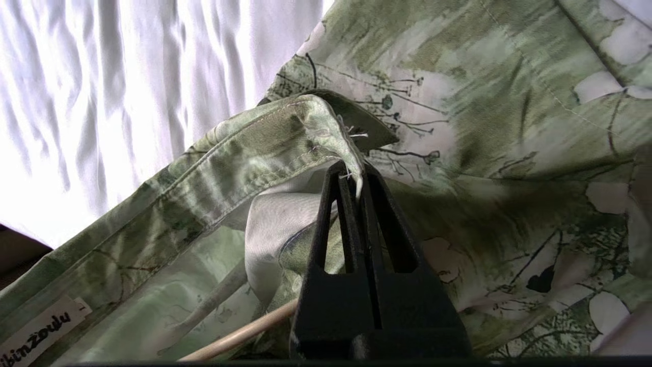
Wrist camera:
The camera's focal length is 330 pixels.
depth check: the spot at 132,38 beyond the shirt at 509,101?
yes
I'm checking: the spot at 219,81 further than 60 cm from the camera?
no
Can you tell how far the spot at 121,39 is from the camera (centimeters)?
about 27.8 cm
depth check: the spot at 634,255 vs the spot at 577,347, which is farther
the spot at 577,347
Depth estimate for the spot at 190,75, please. Answer in centimeters.
about 26.5 cm
How far apart, point to point, are the shirt at 509,101 and the spot at 190,75 (centimeters)?
about 23.1 cm
